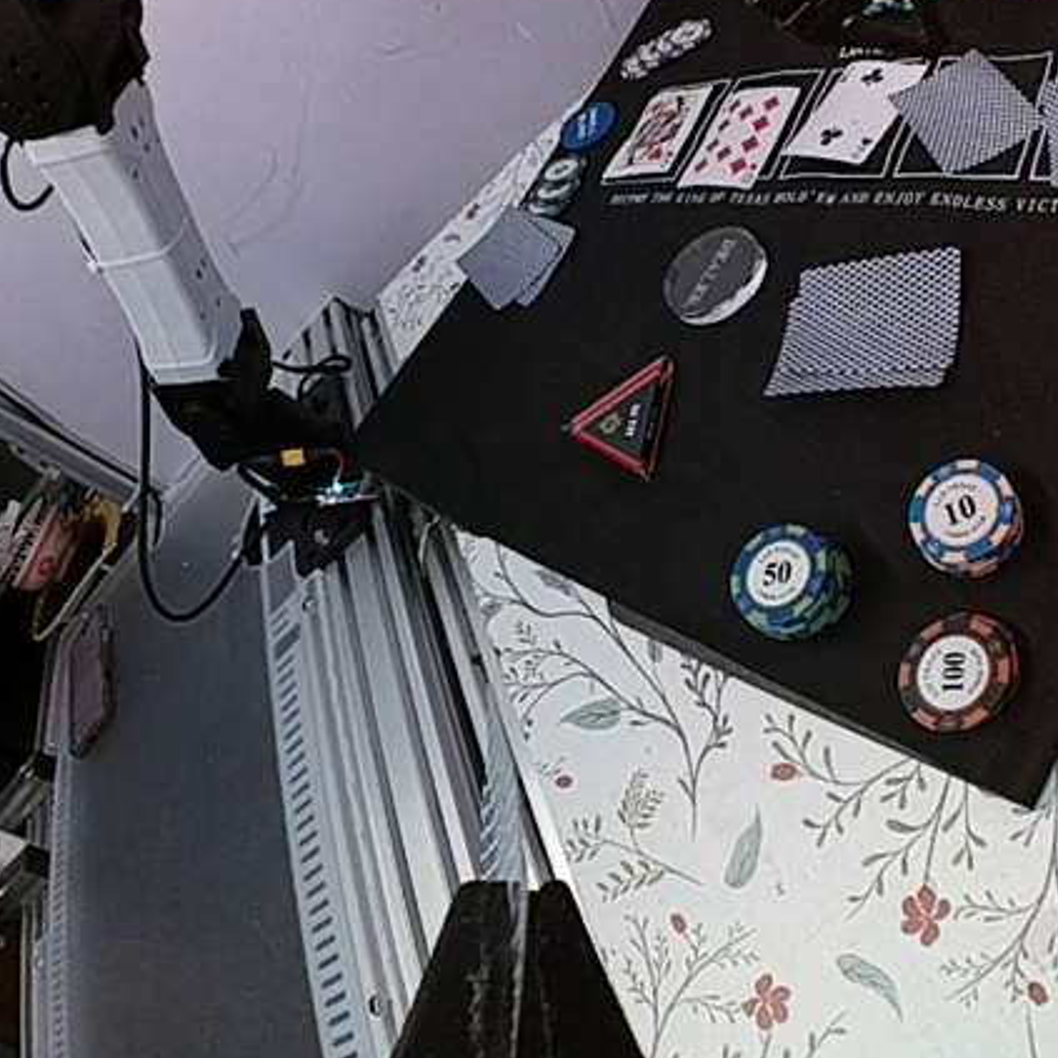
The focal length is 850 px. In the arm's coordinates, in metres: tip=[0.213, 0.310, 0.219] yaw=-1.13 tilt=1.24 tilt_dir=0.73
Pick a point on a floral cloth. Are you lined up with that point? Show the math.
Floral cloth: at (814, 906)
Going straight down, the gripper lands at: (942, 959)
Gap right in the picture: about -0.041 m
Gap up in the picture: about 0.029 m
Picture right, in the arm's axes = (cos(yaw), sin(yaw)) = (cos(-1.13), sin(-1.13)) = (0.427, -0.904)
Picture up, in the arm's axes = (-sin(yaw), cos(yaw)) = (0.904, 0.427)
Move = gap right * picture right + gap up * picture up = -0.041 * (0.427, -0.904) + 0.029 * (0.904, 0.427) = (0.009, 0.049) m
New position = tip + move = (0.213, 0.310) + (0.009, 0.049) = (0.222, 0.359) m
Length of the move = sqrt(0.009^2 + 0.049^2) = 0.050 m
Lined up (within 0.02 m)? 0.050 >= 0.02, so no
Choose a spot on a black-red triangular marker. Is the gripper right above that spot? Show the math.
Black-red triangular marker: at (619, 426)
Going straight down, the gripper lands at: (942, 959)
Gap right in the picture: about -0.091 m
Gap up in the picture: about 0.278 m
Picture right, in the arm's axes = (cos(yaw), sin(yaw)) = (cos(-1.13), sin(-1.13)) = (0.427, -0.904)
Picture up, in the arm's axes = (-sin(yaw), cos(yaw)) = (0.904, 0.427)
Move = gap right * picture right + gap up * picture up = -0.091 * (0.427, -0.904) + 0.278 * (0.904, 0.427) = (0.212, 0.201) m
New position = tip + move = (0.213, 0.310) + (0.212, 0.201) = (0.425, 0.511) m
Length of the move = sqrt(0.212^2 + 0.201^2) = 0.292 m
Lined up (within 0.02 m)? 0.292 >= 0.02, so no
